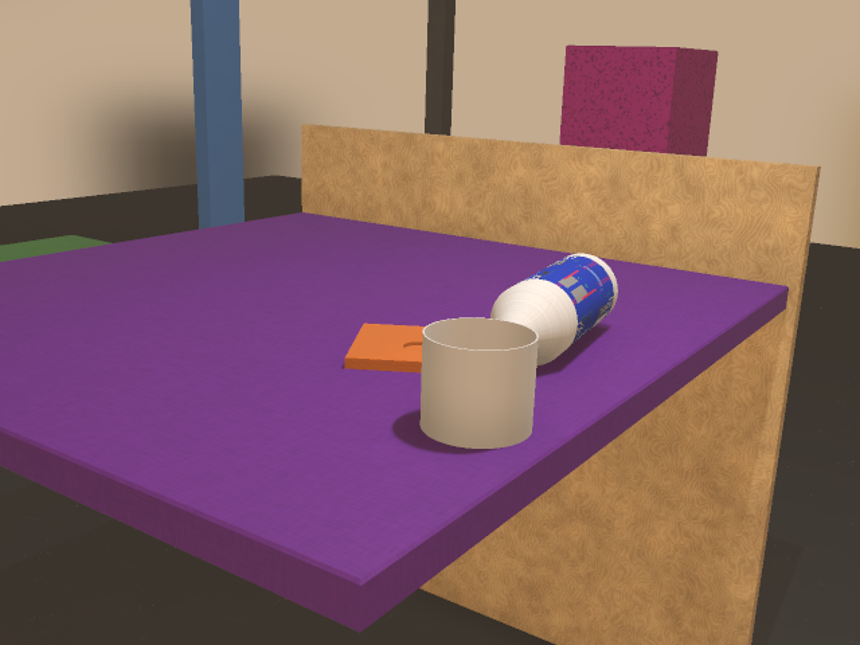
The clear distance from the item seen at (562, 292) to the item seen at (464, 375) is 10 mm.
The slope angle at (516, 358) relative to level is 90 degrees.
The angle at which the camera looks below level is 16 degrees.
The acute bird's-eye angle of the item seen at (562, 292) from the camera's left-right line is 64 degrees.
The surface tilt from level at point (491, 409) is 90 degrees.
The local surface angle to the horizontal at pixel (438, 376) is 90 degrees.
